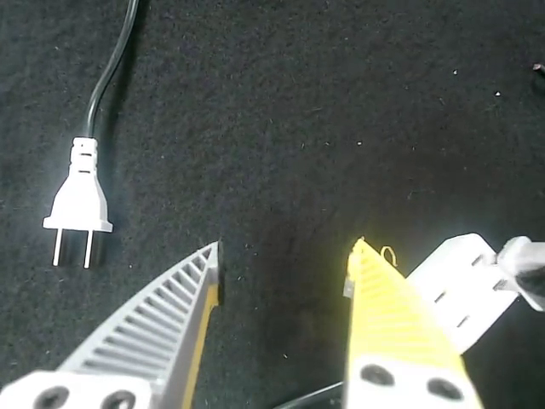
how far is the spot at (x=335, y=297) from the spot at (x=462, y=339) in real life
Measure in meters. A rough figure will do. 0.05 meters
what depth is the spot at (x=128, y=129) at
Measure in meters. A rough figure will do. 0.18 meters
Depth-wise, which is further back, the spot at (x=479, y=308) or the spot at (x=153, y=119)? The spot at (x=153, y=119)
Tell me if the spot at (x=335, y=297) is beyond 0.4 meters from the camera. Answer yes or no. No
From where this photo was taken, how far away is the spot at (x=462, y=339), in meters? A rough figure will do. 0.14 meters
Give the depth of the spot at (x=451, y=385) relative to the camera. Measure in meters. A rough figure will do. 0.07 meters
